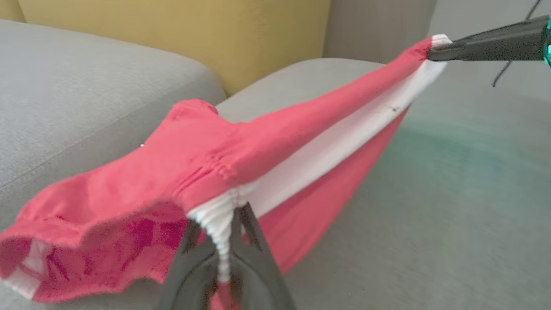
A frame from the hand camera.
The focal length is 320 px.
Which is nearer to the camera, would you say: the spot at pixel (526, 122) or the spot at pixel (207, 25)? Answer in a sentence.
Pretty sure it's the spot at pixel (526, 122).
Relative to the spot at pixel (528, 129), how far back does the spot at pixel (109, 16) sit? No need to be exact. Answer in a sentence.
The spot at pixel (109, 16) is farther by 41 cm.
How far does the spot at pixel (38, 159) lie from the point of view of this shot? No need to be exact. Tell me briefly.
36 cm.
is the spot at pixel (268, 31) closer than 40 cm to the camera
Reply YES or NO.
NO.
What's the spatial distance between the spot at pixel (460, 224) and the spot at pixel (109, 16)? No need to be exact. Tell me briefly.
Around 91 cm, point to point.
